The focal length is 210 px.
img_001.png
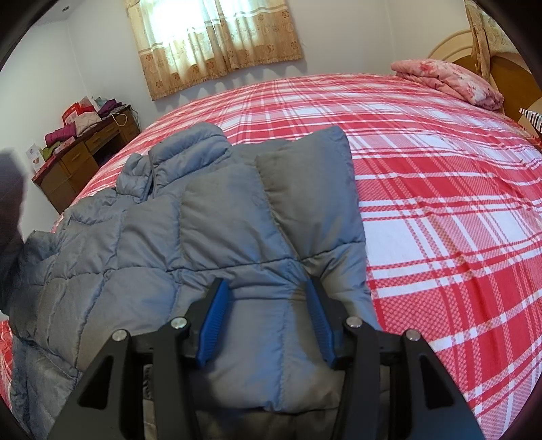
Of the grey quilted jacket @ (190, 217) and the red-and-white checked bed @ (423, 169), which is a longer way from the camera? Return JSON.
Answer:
{"value": "red-and-white checked bed"}
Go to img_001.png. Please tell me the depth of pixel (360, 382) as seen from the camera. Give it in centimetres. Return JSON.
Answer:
{"value_cm": 4.4}
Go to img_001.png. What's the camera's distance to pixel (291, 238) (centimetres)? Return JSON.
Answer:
{"value_cm": 12.2}
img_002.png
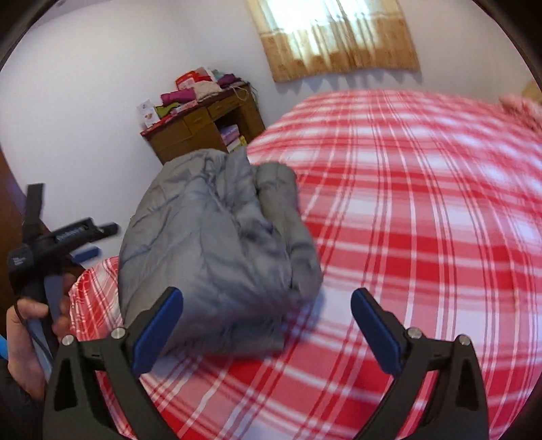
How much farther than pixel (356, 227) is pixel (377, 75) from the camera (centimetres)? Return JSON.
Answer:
{"value_cm": 106.0}
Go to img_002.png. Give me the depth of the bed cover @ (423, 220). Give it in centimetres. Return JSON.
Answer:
{"value_cm": 19.9}
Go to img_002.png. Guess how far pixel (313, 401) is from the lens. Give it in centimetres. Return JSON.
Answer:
{"value_cm": 12.0}
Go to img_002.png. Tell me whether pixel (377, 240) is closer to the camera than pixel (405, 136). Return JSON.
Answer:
{"value": true}
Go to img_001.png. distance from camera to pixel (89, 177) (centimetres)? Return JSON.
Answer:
{"value_cm": 114.7}
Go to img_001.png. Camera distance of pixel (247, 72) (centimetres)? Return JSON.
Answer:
{"value_cm": 147.7}
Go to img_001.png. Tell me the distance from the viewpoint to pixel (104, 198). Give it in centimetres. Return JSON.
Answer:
{"value_cm": 24.1}
